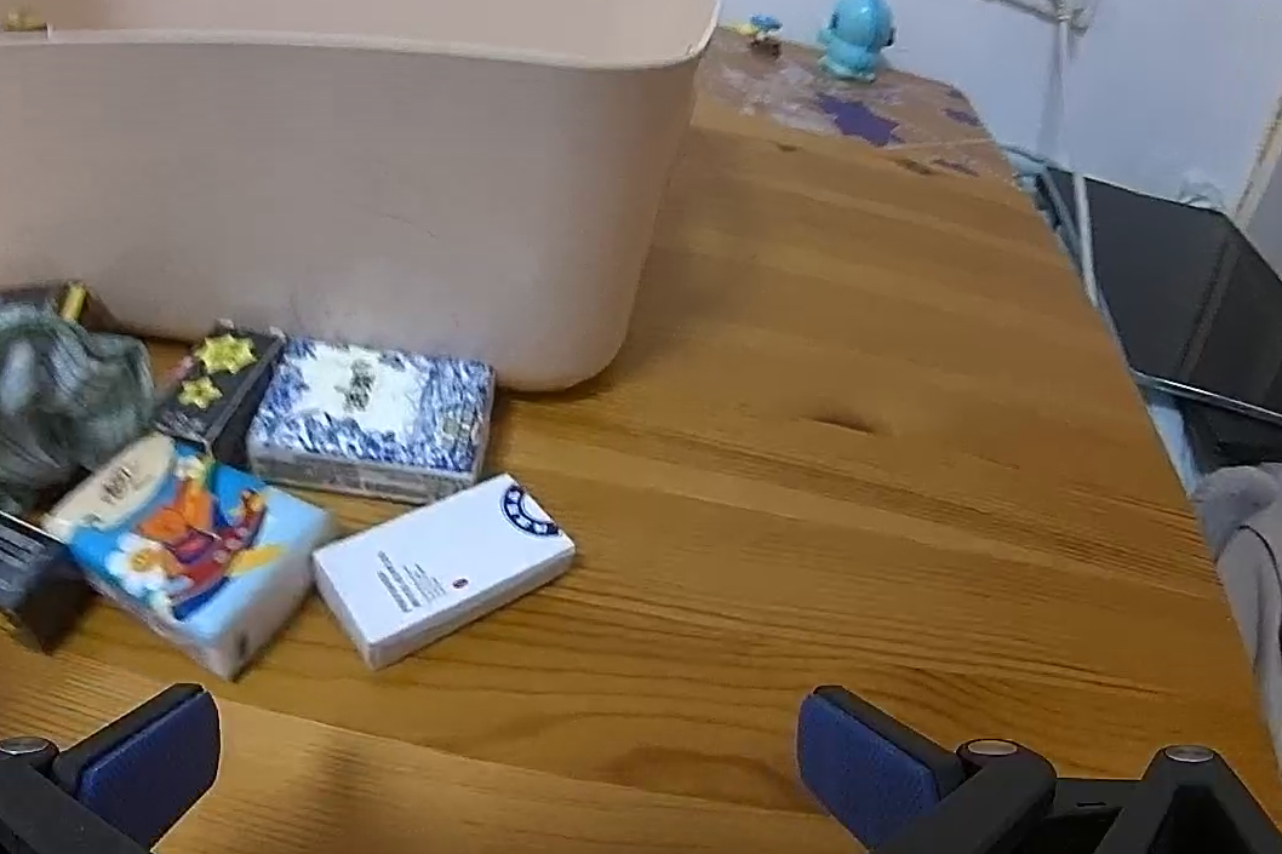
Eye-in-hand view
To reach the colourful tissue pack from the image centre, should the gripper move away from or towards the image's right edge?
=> away from
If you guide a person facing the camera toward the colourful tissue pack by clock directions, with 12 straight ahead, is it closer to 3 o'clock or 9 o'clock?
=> 3 o'clock
